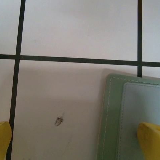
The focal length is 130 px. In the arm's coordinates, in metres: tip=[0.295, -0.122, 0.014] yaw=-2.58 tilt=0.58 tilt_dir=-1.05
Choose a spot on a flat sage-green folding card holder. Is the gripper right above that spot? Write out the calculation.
Flat sage-green folding card holder: at (139, 110)
Where the gripper would land: (73, 126)
Offset right in the image ≈ 0.052 m
Offset up in the image ≈ 0.012 m
Image right, in the arm's axes = (cos(yaw), sin(yaw)) = (cos(-2.58), sin(-2.58)) = (-0.846, -0.533)
Image up, in the arm's axes = (-sin(yaw), cos(yaw)) = (0.533, -0.846)
Move = offset right × image right + offset up × image up = 0.052 × (-0.846, -0.533) + 0.012 × (0.533, -0.846) = (-0.038, -0.038) m
Goal = tip + move = (0.295, -0.122) + (-0.038, -0.038) = (0.257, -0.160) m
Distance to move = √((-0.038)² + (-0.038)²) = 0.054 m
Lined up (within 0.02 m)? 0.054 ≥ 0.02, so no
